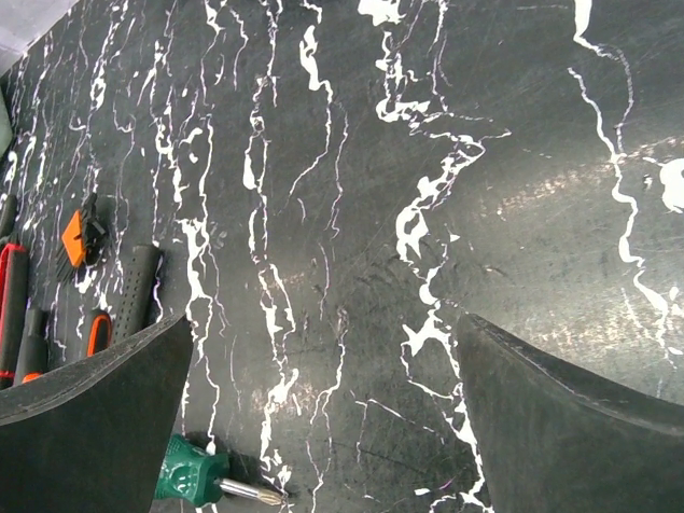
**From the jaws, how far left or right is the stubby green-handled screwdriver?**
Left 5.9 cm

